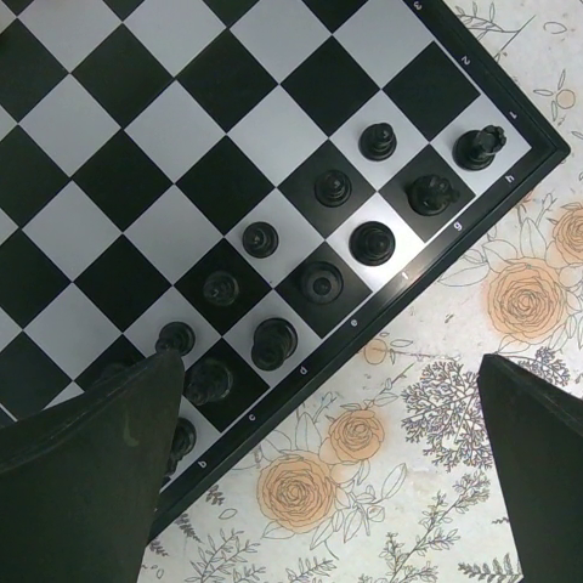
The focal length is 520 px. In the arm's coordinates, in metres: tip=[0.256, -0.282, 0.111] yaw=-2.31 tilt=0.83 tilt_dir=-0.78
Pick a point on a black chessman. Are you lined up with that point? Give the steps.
Black chessman: at (479, 145)
Going straight down, the gripper lands at: (326, 330)
Gap right in the picture ~ 0.061 m
Gap up in the picture ~ 0.077 m
Picture right, in the arm's axes = (cos(yaw), sin(yaw)) = (cos(-2.31), sin(-2.31)) = (-0.674, -0.739)
Picture up, in the arm's axes = (-sin(yaw), cos(yaw)) = (0.739, -0.674)
Move = gap right * picture right + gap up * picture up = 0.061 * (-0.674, -0.739) + 0.077 * (0.739, -0.674) = (0.016, -0.097) m
New position = tip + move = (0.256, -0.282) + (0.016, -0.097) = (0.272, -0.379) m
Length of the move = sqrt(0.016**2 + (-0.097)**2) = 0.098 m
Lined up (within 0.02 m)? 0.098 >= 0.02, so no
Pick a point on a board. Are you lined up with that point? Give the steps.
Board: at (128, 126)
Going straight down, the gripper lands at: (326, 330)
Gap right in the picture ~ -0.086 m
Gap up in the picture ~ 0.089 m
Picture right, in the arm's axes = (cos(yaw), sin(yaw)) = (cos(-2.31), sin(-2.31)) = (-0.674, -0.739)
Picture up, in the arm's axes = (-sin(yaw), cos(yaw)) = (0.739, -0.674)
Move = gap right * picture right + gap up * picture up = -0.086 * (-0.674, -0.739) + 0.089 * (0.739, -0.674) = (0.124, 0.004) m
New position = tip + move = (0.256, -0.282) + (0.124, 0.004) = (0.380, -0.278) m
Length of the move = sqrt(0.124**2 + 0.004**2) = 0.124 m
Lined up (within 0.02 m)? 0.124 >= 0.02, so no
